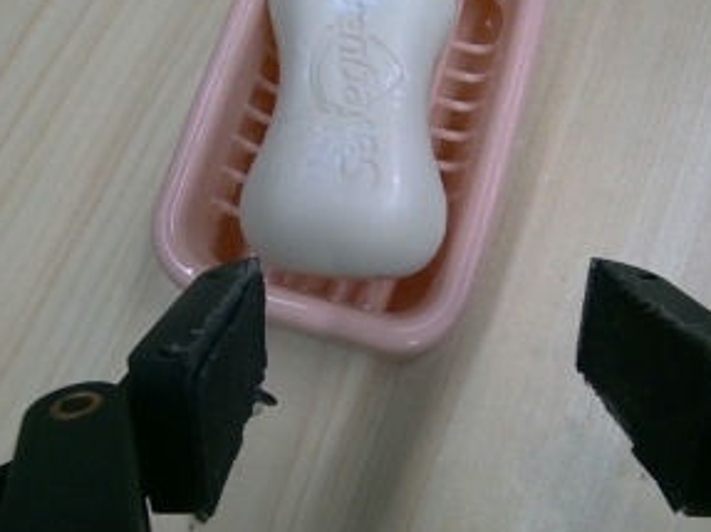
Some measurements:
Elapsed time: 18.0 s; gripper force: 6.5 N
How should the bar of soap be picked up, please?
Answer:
Please grip it gently at its narrow middle, as it may be slippery.
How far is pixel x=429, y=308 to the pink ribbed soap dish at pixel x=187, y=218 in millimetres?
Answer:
67 mm
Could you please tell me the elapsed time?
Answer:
It is 18.0 s.
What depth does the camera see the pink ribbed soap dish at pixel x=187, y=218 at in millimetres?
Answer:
143 mm
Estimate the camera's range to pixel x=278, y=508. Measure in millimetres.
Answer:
155 mm
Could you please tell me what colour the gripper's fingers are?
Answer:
They are black.
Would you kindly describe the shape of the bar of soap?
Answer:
It has rounded edges and narrows at the middle, a bit like an hourglass.
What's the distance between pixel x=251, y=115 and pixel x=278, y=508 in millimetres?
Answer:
114 mm
